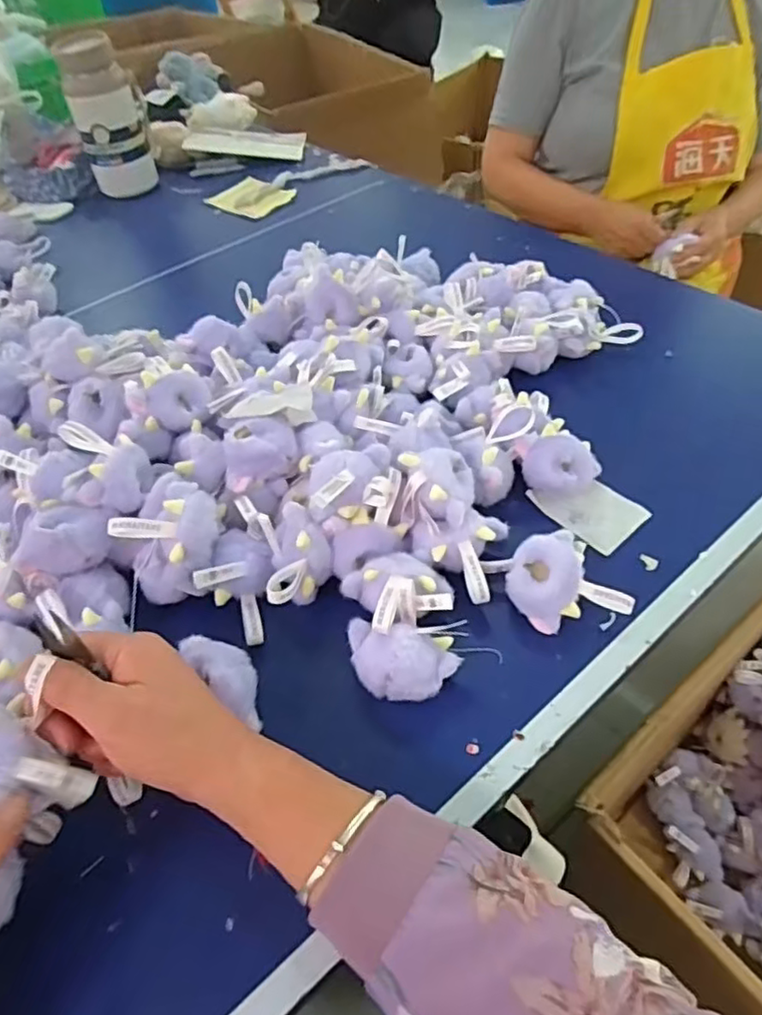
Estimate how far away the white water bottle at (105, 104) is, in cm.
100.9
